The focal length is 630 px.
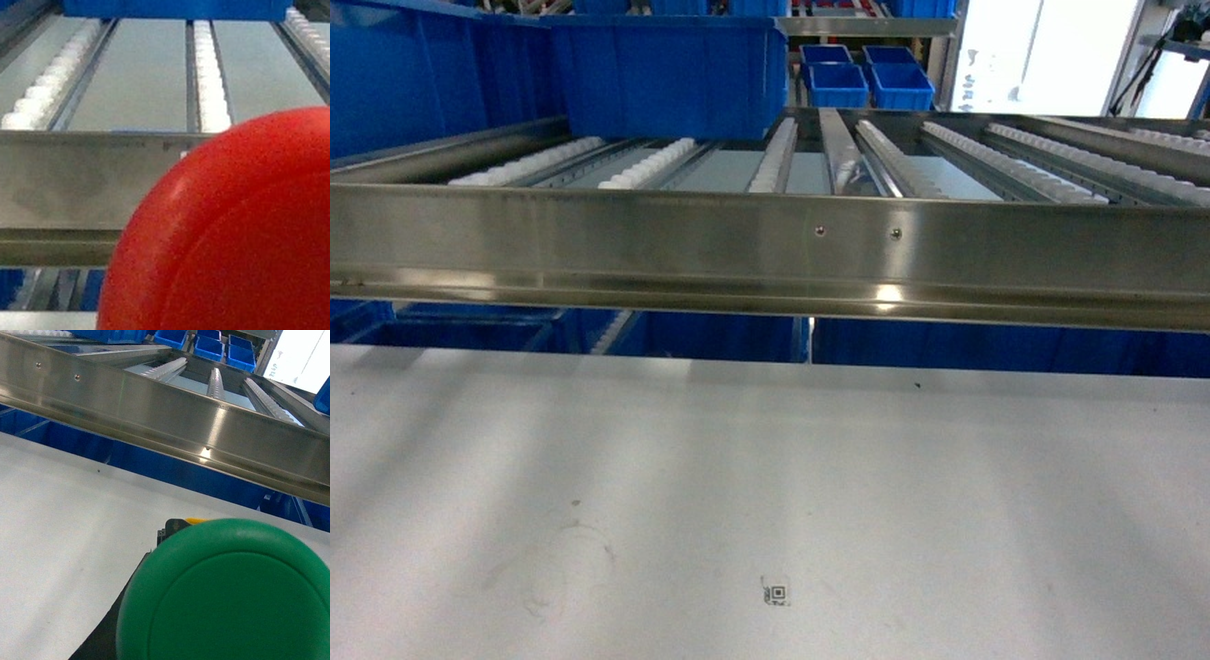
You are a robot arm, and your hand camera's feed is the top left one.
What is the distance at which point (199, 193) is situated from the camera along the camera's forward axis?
6.6cm

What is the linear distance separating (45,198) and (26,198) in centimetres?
1.2

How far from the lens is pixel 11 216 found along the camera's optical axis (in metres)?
0.41

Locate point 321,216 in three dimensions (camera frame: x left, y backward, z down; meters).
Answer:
(-0.016, -0.063, 0.005)

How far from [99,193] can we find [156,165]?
0.138 ft

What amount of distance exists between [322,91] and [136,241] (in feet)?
1.94

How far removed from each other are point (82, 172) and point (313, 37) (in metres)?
0.49

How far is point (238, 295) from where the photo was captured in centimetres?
6.5

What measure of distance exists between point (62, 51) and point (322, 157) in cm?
64.6

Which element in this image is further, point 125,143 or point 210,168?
point 125,143

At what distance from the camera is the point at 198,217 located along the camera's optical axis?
65 millimetres

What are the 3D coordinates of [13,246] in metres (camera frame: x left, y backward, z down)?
(0.101, -0.428, 0.054)

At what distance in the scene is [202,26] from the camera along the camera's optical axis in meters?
0.84

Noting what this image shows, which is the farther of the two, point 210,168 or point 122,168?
point 122,168

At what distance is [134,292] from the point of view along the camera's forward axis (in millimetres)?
68

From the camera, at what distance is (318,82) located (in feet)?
2.16

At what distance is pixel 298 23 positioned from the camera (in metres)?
0.87

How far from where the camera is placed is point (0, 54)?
0.69 metres

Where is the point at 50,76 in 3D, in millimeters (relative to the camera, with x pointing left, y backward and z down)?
(108, -593, -84)

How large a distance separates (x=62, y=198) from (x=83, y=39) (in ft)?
1.28
